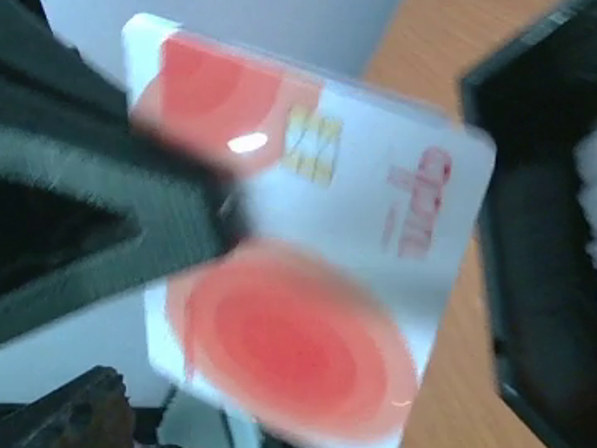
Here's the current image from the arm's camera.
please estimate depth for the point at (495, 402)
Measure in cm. 33.5
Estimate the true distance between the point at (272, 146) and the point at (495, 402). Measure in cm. 28.1
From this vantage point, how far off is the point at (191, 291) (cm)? 12.9
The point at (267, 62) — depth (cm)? 9.2
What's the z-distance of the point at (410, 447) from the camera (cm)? 38.8
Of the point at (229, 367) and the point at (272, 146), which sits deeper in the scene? point at (229, 367)
